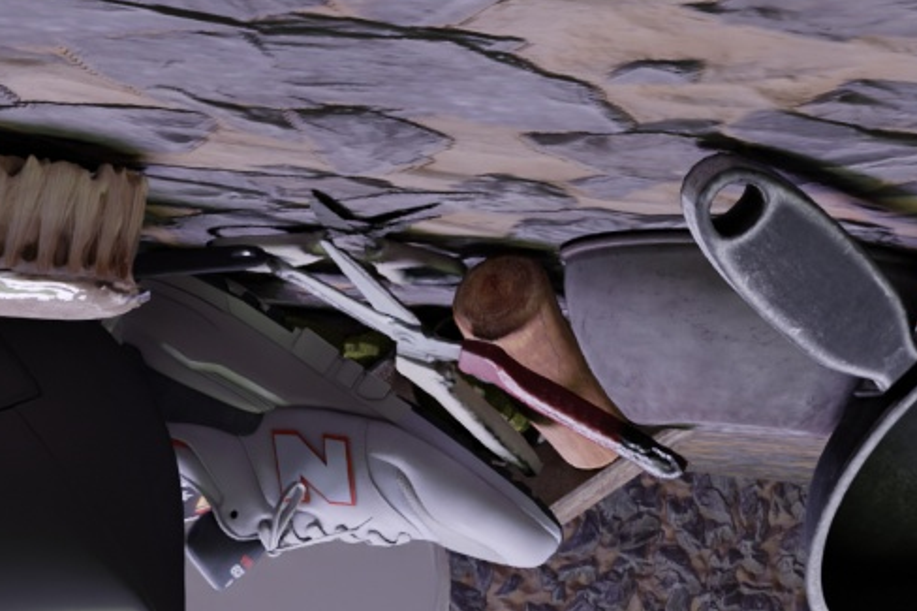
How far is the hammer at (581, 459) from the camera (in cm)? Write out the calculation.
Edges: (469, 268), (618, 488)
True span parallel to the image plane ≈ 12.9 cm
Apparent span = sqrt((618 - 469)^2 + (488 - 268)^2) = 266 px
Focal length ≈ 1720 px
Distance = focal length * true span / apparent span = 1720 * 12.9 / 266 = 83.4 cm
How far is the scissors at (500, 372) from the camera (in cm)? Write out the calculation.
Edges: (320, 244), (686, 470)
True span parallel to the image plane ≈ 18.2 cm
Apparent span = sqrt((686 - 320)^2 + (470 - 244)^2) = 430 px
Distance = focal length * true span / apparent span = 1720 * 18.2 / 430 = 72.8 cm
